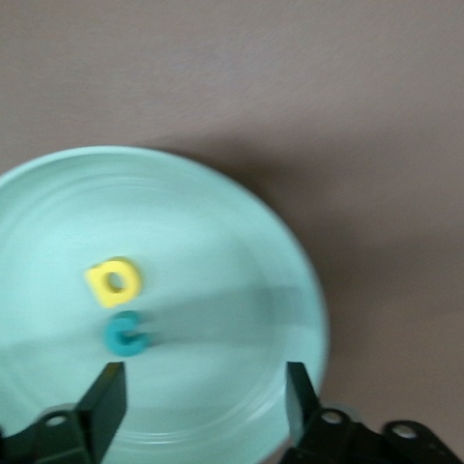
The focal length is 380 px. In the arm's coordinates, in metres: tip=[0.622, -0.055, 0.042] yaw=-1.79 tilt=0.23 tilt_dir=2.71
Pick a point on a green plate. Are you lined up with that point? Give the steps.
Green plate: pixel (229, 308)
Spot straight below the gripper: (214, 325)
Error right in the image: about 0.009 m
Error up in the image: about 0.010 m
Image right, in the arm's axes = (cos(yaw), sin(yaw)) = (cos(-1.79), sin(-1.79)) = (-0.217, -0.976)
Image up, in the arm's axes = (-sin(yaw), cos(yaw)) = (0.976, -0.217)
Move = error right * image right + error up * image up = 0.009 * (-0.217, -0.976) + 0.010 * (0.976, -0.217) = (0.008, -0.011) m
New position = tip + move = (0.622, -0.055) + (0.008, -0.011) = (0.630, -0.066) m
Length of the move = sqrt(0.008^2 + (-0.011)^2) = 0.014 m
Lined up (within 0.02 m)? 0.014 < 0.02, so yes
